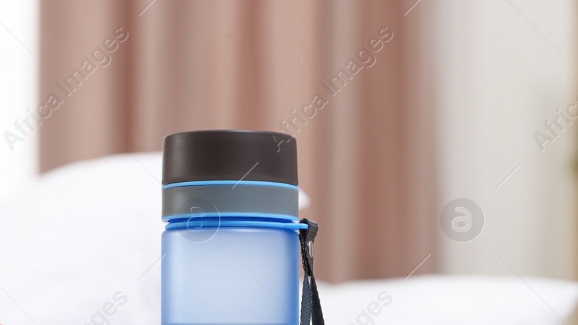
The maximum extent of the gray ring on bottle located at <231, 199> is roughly 6 cm.
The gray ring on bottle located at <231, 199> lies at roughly 67 cm from the camera.
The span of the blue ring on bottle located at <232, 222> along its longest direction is 6 cm.
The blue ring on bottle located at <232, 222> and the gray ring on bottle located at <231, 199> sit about 1 cm from each other.
